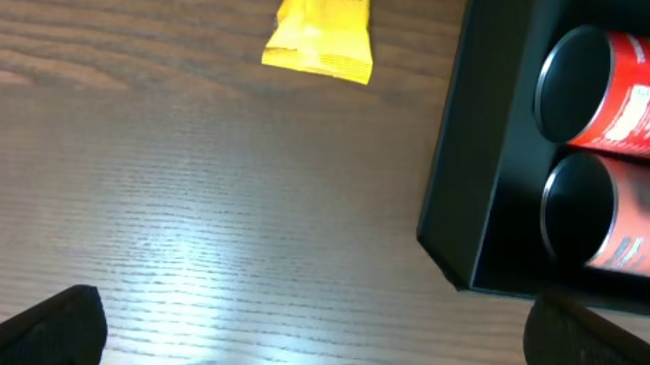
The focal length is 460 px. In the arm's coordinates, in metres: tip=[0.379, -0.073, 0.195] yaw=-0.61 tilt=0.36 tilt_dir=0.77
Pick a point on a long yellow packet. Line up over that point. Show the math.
Long yellow packet: at (319, 44)
Where the gripper would land: (288, 168)
Gap right in the image ≈ 0.017 m
Gap up in the image ≈ 0.077 m
Image right, in the arm's axes = (cos(yaw), sin(yaw)) = (cos(-0.61), sin(-0.61)) = (0.820, -0.573)
Image up, in the arm's axes = (-sin(yaw), cos(yaw)) = (0.573, 0.820)
Move = gap right × image right + gap up × image up = 0.017 × (0.820, -0.573) + 0.077 × (0.573, 0.820) = (0.058, 0.053) m
Target = tip + move = (0.379, -0.073) + (0.058, 0.053) = (0.437, -0.020) m
Distance to move = √(0.058² + 0.053²) = 0.079 m
Lined up before the move (within 0.02 m)? 0.079 ≥ 0.02, so no
